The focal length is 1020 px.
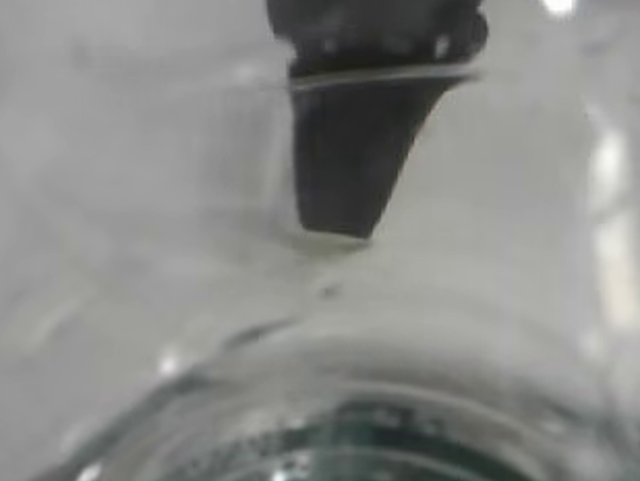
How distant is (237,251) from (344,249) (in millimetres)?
32

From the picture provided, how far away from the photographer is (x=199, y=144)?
1.171 feet

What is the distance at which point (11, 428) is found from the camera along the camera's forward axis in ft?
0.72

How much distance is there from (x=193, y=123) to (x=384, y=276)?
0.379ft

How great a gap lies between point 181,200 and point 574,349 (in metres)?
0.13

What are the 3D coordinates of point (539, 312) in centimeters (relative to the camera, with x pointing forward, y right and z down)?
(28.0, 6.1, 2.0)

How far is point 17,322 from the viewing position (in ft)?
0.84

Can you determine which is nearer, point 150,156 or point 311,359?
point 311,359

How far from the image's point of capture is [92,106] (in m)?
0.38

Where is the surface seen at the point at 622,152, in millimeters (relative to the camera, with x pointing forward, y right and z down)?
(375, 111, -32)

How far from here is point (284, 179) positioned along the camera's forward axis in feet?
1.11

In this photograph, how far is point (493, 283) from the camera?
291 millimetres

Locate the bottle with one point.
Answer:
(386, 450)

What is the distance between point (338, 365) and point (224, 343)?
2.9 centimetres

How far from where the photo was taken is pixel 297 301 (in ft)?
0.90

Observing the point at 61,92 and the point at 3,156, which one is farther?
the point at 61,92

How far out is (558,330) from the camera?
0.894 ft

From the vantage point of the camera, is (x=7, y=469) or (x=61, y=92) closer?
(x=7, y=469)
